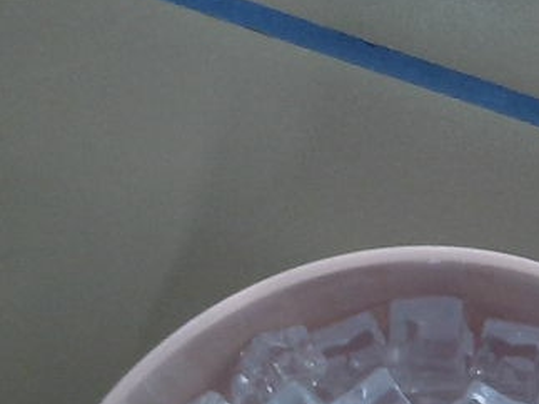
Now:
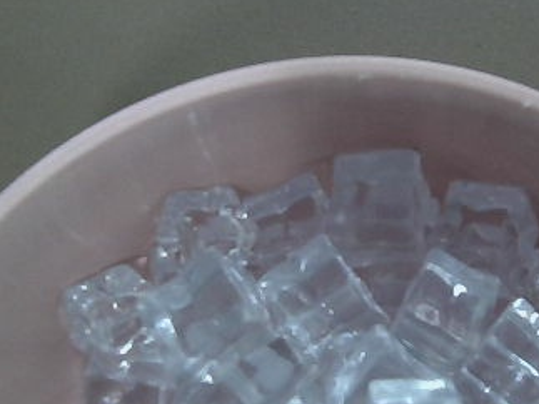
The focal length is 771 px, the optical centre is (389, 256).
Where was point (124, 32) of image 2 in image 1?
[201, 183]
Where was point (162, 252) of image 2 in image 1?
[244, 379]
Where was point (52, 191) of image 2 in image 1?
[183, 347]
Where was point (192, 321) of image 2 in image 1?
out of view
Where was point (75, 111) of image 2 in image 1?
[158, 249]
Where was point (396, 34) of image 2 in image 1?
[431, 184]
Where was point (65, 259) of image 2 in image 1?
[174, 392]
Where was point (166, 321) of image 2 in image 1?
out of view
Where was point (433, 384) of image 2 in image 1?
out of view
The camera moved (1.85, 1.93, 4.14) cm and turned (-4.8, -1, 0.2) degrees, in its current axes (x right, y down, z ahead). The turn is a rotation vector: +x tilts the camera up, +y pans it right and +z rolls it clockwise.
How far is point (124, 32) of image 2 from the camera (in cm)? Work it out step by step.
In image 1: (201, 183)
Lens distortion: small
With the camera's turn undone = (201, 183) rotated by (4.8, 1, -0.2) degrees = (213, 118)
Parallax in x = 213 − 124 = 89 px
Pixels from centre = 213 − 389 = -176 px
Depth = (focal length × move right − pixels from centre × move ahead) / parallax = (771 × 1.85 − (-176) × 4.14) / 89 = (1426.35 − (-728.64)) / 89 = 2154.99 / 89 = 24.2 cm
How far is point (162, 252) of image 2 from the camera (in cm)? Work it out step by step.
In image 1: (244, 379)
Lens distortion: small
With the camera's turn undone = (244, 379) rotated by (4.8, 1, -0.2) degrees = (260, 314)
Parallax in x = 260 − 162 = 98 px
Pixels from centre = 260 − 389 = -129 px
Depth = (focal length × move right − pixels from centre × move ahead) / parallax = (771 × 1.85 − (-129) × 4.14) / 98 = (1426.35 − (-534.06)) / 98 = 1960.41 / 98 = 20.0 cm
